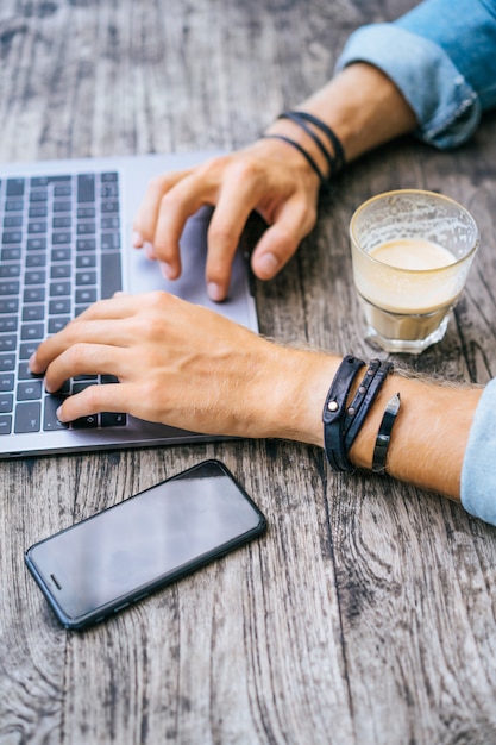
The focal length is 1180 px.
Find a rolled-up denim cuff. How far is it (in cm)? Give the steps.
Location: (420, 81)
Edge pixels: (362, 27), (473, 131)
Size in pixels = √((473 − 362)² + (131 − 27)²) = 152 px
Real size ≈ 11.0 cm
Depth = focal length × real size / size in pixels = 1180 × 11.0 / 152 = 85.4 cm
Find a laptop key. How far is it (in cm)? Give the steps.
Location: (111, 274)
Edge pixels: (110, 296), (111, 254)
Size in pixels = √((111 − 110)² + (296 − 254)²) = 42 px
Real size ≈ 2.7 cm
Depth = focal length × real size / size in pixels = 1180 × 2.7 / 42 = 75.9 cm
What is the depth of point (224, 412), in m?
0.66
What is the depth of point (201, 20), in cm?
98.5
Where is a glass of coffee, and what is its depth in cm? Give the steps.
Location: (410, 265)
Edge pixels: (400, 351), (419, 189)
Size in pixels = √((419 − 400)² + (351 − 189)²) = 163 px
Real size ≈ 9.9 cm
Depth = focal length × real size / size in pixels = 1180 × 9.9 / 163 = 71.7 cm
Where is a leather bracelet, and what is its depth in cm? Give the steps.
Location: (339, 413)
Edge pixels: (333, 469), (347, 355)
Size in pixels = √((347 − 333)² + (469 − 355)²) = 115 px
Real size ≈ 6.4 cm
Depth = focal length × real size / size in pixels = 1180 × 6.4 / 115 = 65.7 cm
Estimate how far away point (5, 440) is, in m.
0.66
